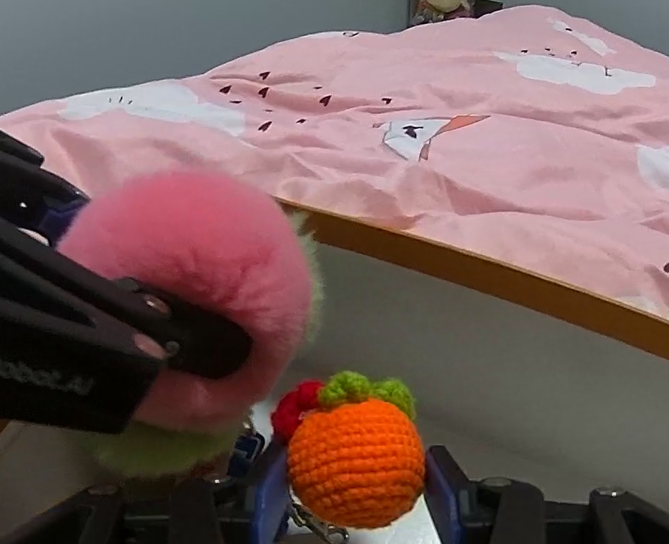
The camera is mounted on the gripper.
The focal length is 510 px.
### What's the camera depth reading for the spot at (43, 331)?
It's 69 mm away.

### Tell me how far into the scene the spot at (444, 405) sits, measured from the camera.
The camera is 241 mm from the spot at (444, 405).

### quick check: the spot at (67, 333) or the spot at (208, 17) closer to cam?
I'd say the spot at (67, 333).

